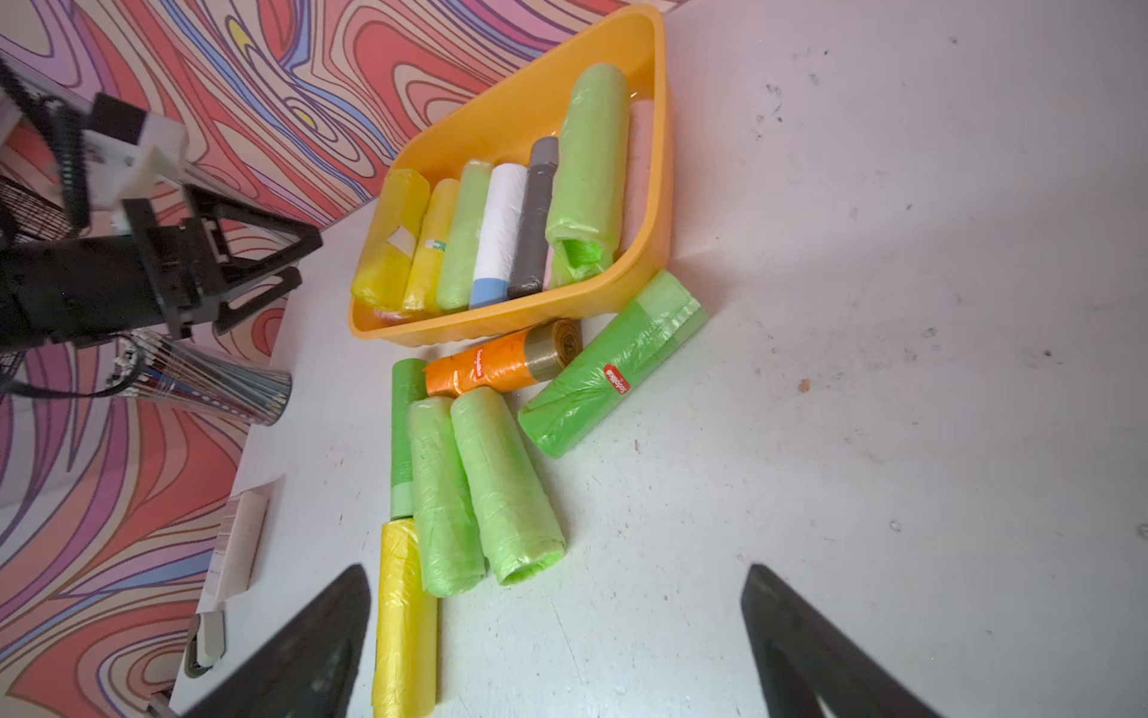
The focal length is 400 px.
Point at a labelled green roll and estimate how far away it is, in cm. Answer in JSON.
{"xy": [452, 559], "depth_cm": 30.0}
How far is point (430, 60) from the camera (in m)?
0.513
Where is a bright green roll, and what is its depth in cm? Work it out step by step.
Pixel: (659, 320)
Opposite edges: (532, 439), (687, 292)
Size in pixels = sqrt((687 - 532)^2 + (439 - 292)^2) = 214 px
True size ≈ 14.1 cm
Distance = focal length * true size / size in pixels = 400 * 14.1 / 214 = 26.4 cm
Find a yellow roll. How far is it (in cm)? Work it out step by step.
Pixel: (400, 649)
Opposite edges: (378, 617), (437, 620)
Size in pixels = sqrt((437 - 378)^2 + (620 - 617)^2) = 59 px
True size ≈ 4.5 cm
Distance = focal length * true size / size in pixels = 400 * 4.5 / 59 = 30.5 cm
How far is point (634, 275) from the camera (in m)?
0.269
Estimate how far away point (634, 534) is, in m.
0.273
